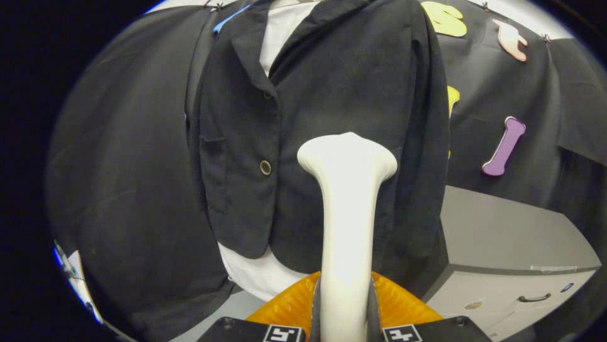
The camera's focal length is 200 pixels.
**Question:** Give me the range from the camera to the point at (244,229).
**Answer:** 33.7 cm

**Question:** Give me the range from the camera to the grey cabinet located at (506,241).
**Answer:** 17.2 cm

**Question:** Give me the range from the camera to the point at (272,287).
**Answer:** 36.8 cm

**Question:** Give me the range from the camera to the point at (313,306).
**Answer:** 8.5 cm

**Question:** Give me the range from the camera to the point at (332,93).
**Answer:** 24.8 cm

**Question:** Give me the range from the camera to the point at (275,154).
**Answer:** 28.9 cm

